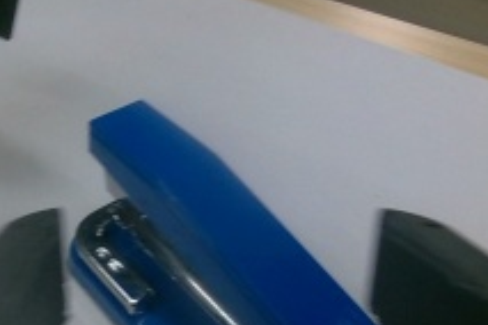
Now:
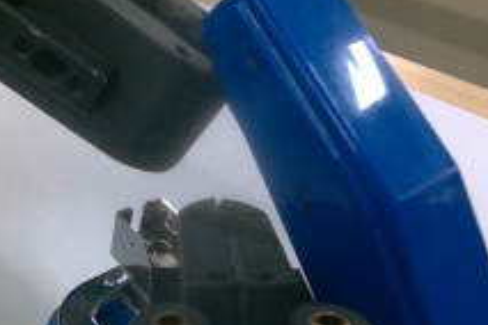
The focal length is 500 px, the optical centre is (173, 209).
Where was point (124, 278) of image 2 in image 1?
[119, 207]
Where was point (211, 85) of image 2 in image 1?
moved
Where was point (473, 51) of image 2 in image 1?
out of view
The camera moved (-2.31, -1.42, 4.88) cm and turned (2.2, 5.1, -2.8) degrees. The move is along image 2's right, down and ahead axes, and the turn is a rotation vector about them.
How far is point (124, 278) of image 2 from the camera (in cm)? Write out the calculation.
Match in image 1: (119, 207)
Lens distortion: small
Without the rotation = (119, 207) rotated by (-2.2, -5.1, 2.8) degrees = (73, 223)
Parallax in y = 223 - 278 = -55 px
Pixels from centre = 223 - 209 = 14 px
Depth = (focal length * move down - pixels from centre * move ahead) / parallax = (500 * (-1.42) - 14 * 4.88) / (-55) = (-710 - 68.32) / (-55) = -778.32 / (-55) = 14.2 cm
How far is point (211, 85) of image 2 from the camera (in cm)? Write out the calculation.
Match in image 1: it moved, so can't triangulate
Depth by eye ~ 8.6 cm
